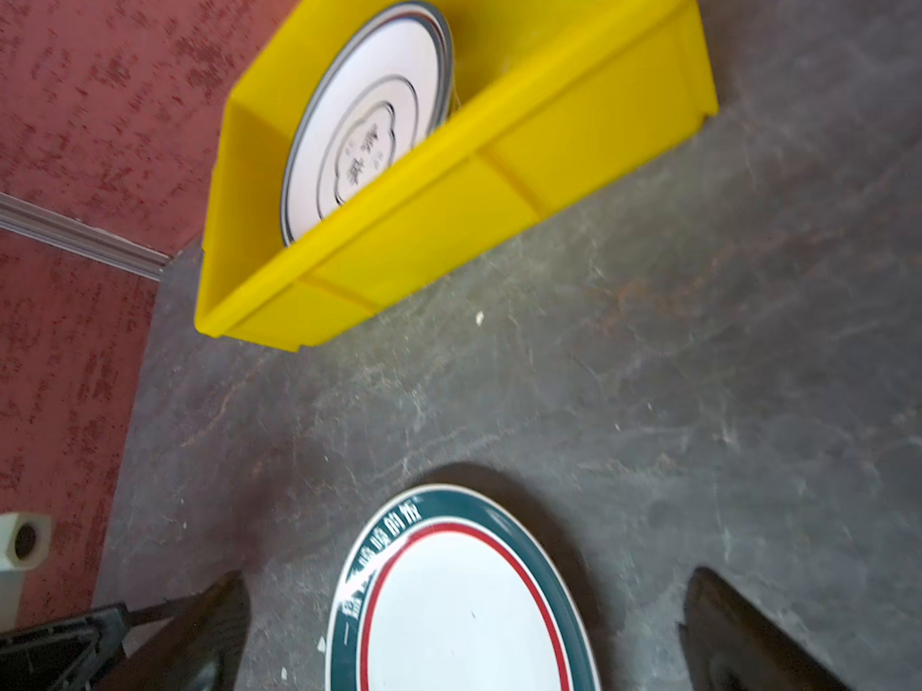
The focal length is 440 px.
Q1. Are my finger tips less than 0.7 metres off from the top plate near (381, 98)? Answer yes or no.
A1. Yes

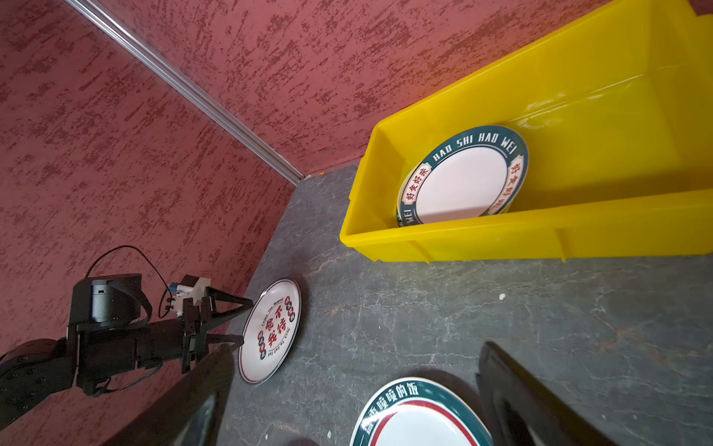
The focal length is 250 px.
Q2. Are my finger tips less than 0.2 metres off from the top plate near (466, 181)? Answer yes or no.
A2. No

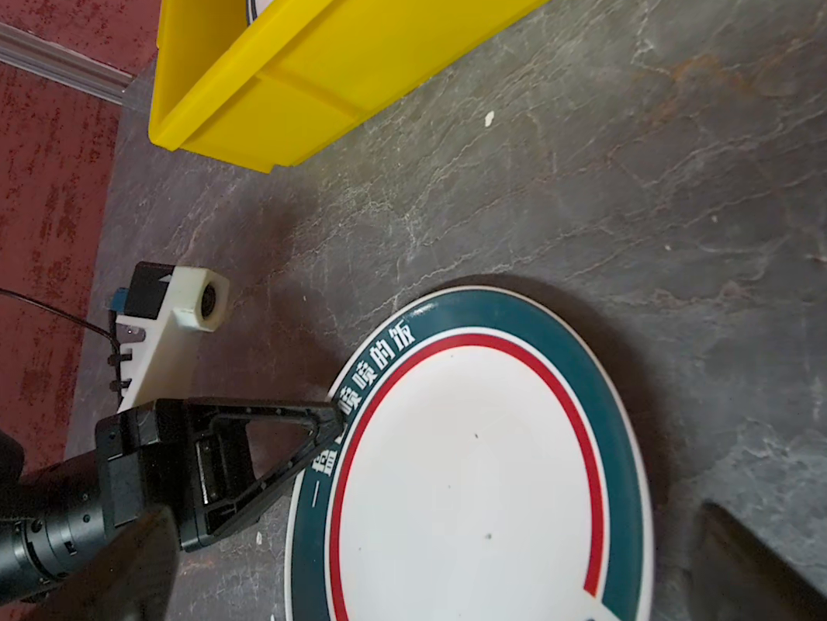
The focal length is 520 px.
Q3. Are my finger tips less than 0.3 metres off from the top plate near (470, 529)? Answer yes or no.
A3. Yes

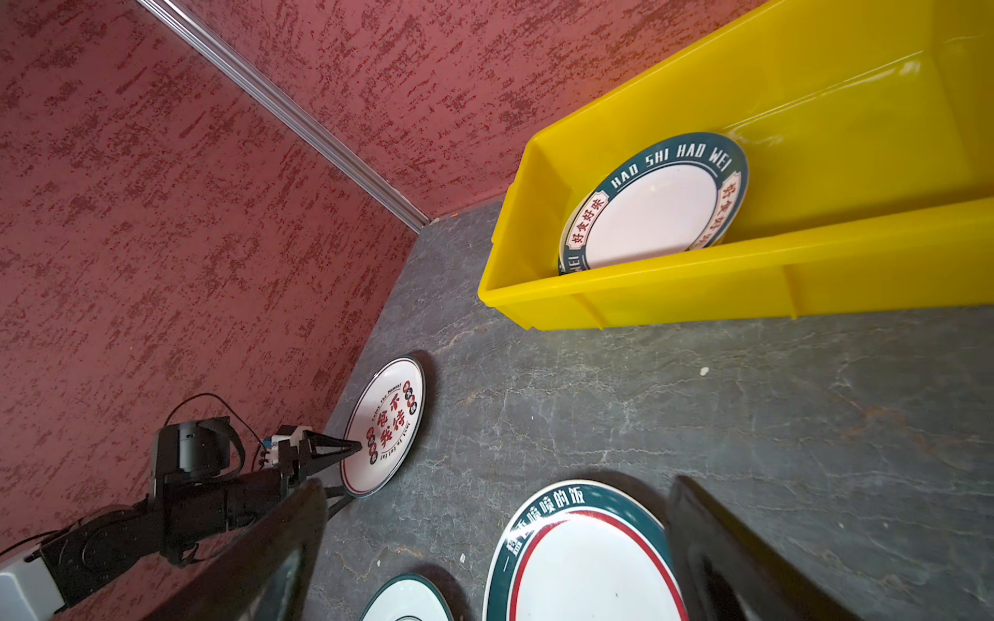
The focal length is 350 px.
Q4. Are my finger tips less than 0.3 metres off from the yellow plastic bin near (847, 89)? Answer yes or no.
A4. No

